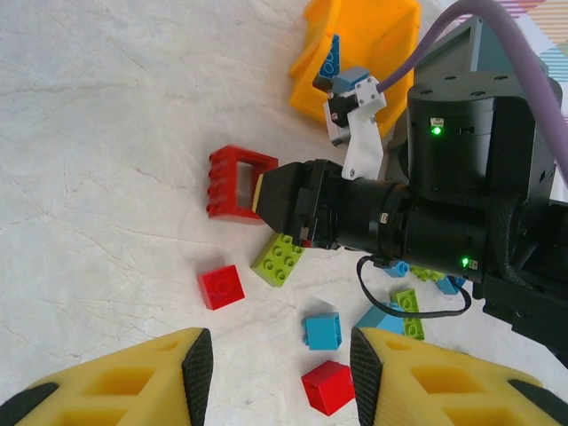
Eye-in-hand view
[INFO] Euclidean distance to the red hollow square located at (x=222, y=288) from fingertips: 8.7 inches
[INFO] the small blue cube located at (x=445, y=286) horizontal side vs hand: right
[INFO] TCP lateral offset to the blue lego located at (x=322, y=327): 1.7 inches to the right
